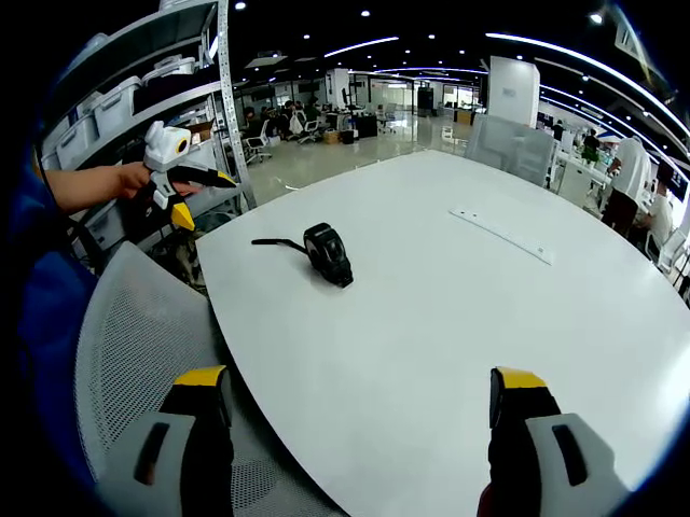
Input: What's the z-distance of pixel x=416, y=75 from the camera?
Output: I'd say 476.2 centimeters.
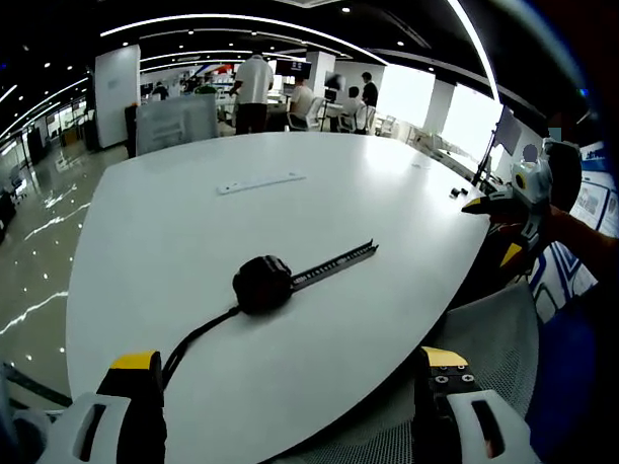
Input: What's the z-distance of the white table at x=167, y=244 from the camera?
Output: I'd say 37.9 centimeters.
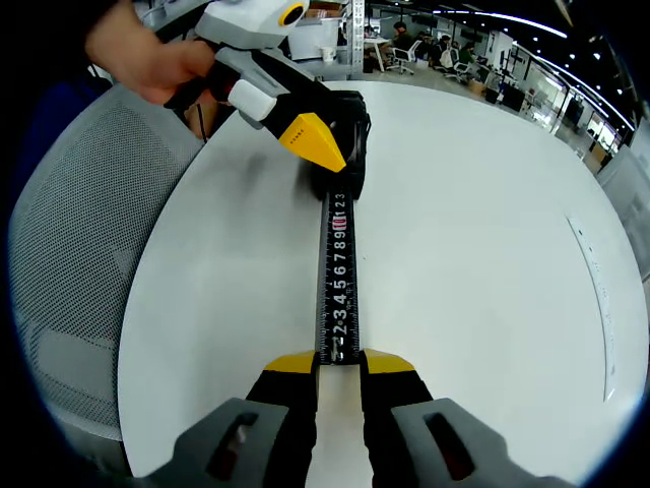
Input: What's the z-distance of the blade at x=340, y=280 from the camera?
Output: I'd say 13.6 centimeters.
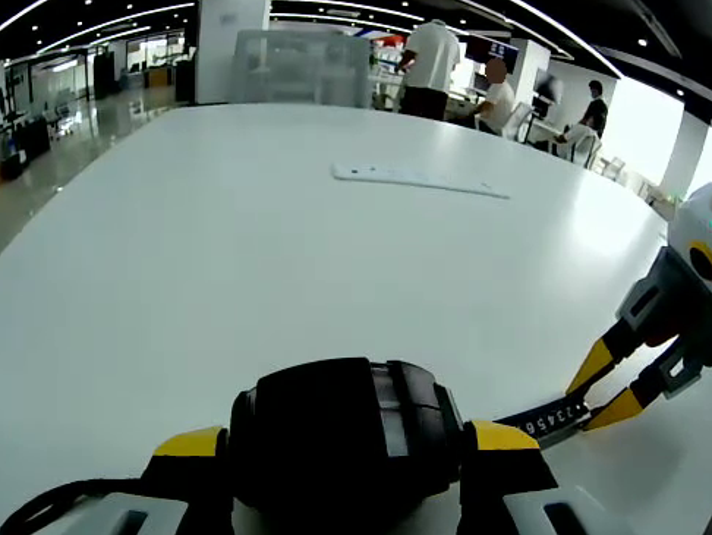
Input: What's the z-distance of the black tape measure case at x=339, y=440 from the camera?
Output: I'd say 6.9 centimeters.
